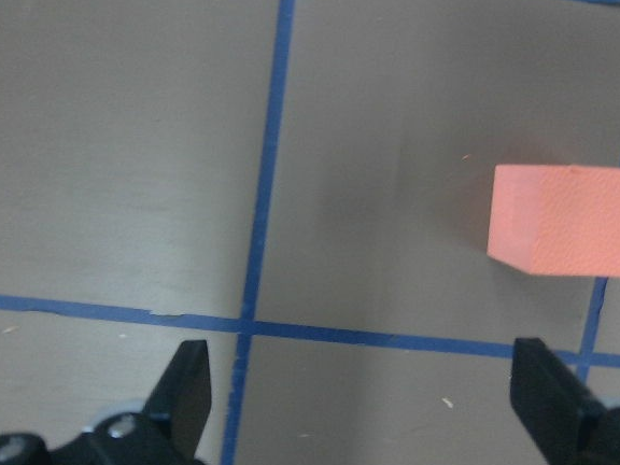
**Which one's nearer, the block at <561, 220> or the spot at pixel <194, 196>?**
The block at <561, 220>

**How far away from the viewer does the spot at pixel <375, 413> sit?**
35.5 cm

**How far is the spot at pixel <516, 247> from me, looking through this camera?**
30.1 cm

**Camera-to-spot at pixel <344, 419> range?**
35.5 cm

